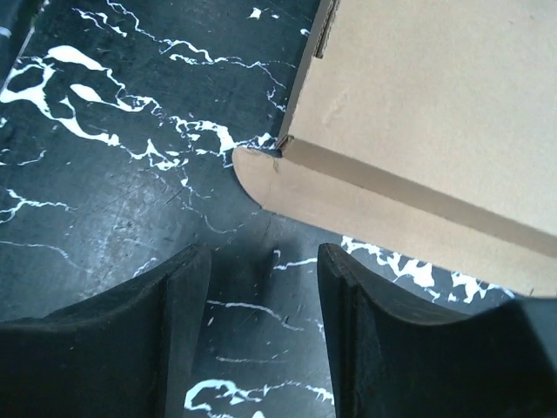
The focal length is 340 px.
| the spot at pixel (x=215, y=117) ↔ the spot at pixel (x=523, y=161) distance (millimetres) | 165 |
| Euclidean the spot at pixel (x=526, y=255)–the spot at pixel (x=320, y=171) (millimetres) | 146 |
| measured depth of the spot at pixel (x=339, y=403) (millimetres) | 115 |
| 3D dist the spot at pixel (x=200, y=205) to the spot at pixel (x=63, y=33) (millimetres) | 110 |
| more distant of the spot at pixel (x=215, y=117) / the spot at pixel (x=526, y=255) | spot at pixel (x=526, y=255) |
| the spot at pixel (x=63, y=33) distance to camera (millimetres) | 171 |
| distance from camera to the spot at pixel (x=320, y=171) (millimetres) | 189 |
